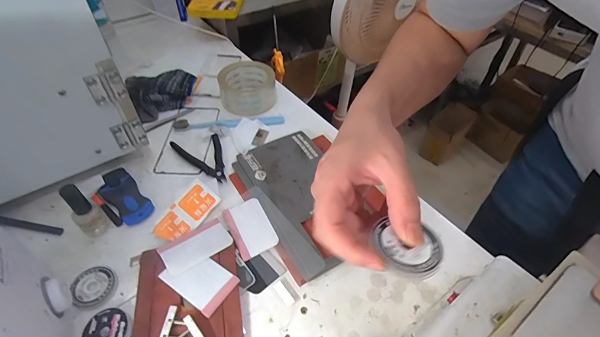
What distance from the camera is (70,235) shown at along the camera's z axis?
42.4 centimetres

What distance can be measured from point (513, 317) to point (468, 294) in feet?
0.277

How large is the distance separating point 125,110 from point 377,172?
1.180 ft

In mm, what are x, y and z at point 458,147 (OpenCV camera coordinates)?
(679, -90, 1425)

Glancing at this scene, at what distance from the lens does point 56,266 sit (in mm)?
386

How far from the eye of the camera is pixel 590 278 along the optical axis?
0.772 ft

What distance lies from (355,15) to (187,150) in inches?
17.81

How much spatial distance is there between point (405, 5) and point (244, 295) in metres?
0.671

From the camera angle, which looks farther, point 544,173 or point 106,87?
point 544,173

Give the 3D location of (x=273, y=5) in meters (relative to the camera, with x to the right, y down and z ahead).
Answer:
(-0.065, -0.392, 0.798)

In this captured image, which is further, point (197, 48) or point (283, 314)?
point (197, 48)

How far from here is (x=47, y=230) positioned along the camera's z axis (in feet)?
1.385

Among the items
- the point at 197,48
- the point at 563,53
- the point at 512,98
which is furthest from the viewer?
the point at 512,98

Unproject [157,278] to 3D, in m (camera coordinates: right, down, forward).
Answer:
(-0.161, 0.124, 0.376)

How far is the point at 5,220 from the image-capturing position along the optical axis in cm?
42.0

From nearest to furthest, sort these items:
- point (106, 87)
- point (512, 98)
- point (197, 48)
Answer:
point (106, 87), point (197, 48), point (512, 98)

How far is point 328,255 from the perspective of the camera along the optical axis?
40.1 cm

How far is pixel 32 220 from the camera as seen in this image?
430 mm

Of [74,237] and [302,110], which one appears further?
[302,110]

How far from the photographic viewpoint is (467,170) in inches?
55.66

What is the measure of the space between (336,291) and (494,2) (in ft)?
1.102

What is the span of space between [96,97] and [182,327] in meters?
0.292

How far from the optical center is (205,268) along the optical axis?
0.379m
